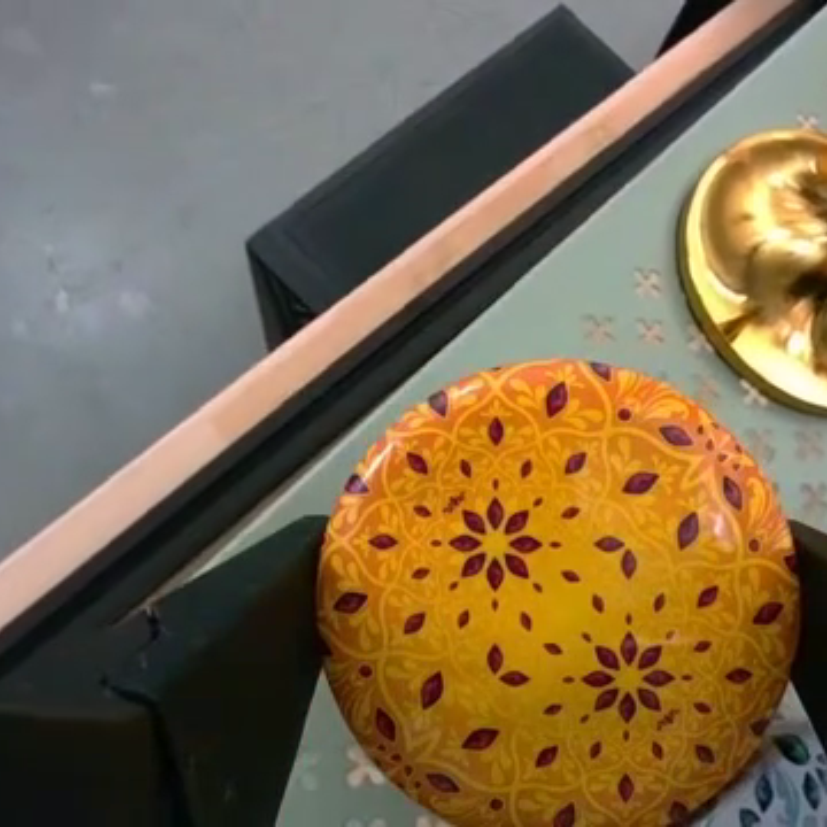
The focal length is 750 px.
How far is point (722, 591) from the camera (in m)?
0.091
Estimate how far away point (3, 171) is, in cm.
116.0
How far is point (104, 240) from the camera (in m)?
1.162
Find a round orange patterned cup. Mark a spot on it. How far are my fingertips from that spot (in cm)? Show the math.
Where the fingertips would meet: at (553, 549), depth: about 11.0 cm
Round orange patterned cup: at (561, 573), depth: about 9.1 cm
Forward = object depth - fingertip depth = 9.1 - 11.0 = -1.9 cm
Right of the fingertips: about -0.1 cm
Down from the fingertips: about 0.0 cm
Total distance = sqrt(forward^2 + right^2 + down^2) = sqrt((-1.9)^2 + (-0.1)^2 + 0.0^2) = 1.9 cm
